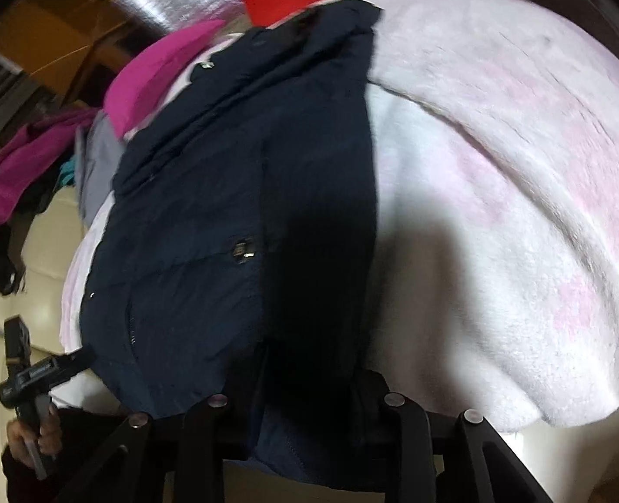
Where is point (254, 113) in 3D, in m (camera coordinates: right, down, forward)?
(-0.045, -0.118, 0.203)

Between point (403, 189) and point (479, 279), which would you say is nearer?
point (479, 279)

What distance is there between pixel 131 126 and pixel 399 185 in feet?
2.338

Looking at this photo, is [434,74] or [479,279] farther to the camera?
[434,74]

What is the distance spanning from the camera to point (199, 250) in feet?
0.550

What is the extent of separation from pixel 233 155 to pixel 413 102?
13.1 centimetres

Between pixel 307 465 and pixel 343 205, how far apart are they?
0.395ft

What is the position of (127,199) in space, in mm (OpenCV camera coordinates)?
(-268, -84, 328)

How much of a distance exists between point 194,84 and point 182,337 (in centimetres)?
29.8

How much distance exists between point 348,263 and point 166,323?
130 millimetres

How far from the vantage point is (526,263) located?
7.7 cm

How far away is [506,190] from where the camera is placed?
0.089 meters

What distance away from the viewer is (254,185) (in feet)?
0.529

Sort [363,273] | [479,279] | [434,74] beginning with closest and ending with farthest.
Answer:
[479,279] < [363,273] < [434,74]

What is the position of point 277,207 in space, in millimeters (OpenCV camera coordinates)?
(-17, -24, 143)

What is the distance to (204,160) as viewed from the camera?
214mm

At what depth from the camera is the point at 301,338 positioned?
107 millimetres

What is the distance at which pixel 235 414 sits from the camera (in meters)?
0.065

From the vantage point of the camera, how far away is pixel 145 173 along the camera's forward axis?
306 millimetres

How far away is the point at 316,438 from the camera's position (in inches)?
3.52

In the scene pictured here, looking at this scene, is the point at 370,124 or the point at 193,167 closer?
the point at 370,124

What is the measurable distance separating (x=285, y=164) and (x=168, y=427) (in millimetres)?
144

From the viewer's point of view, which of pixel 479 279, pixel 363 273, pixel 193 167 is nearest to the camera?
pixel 479 279
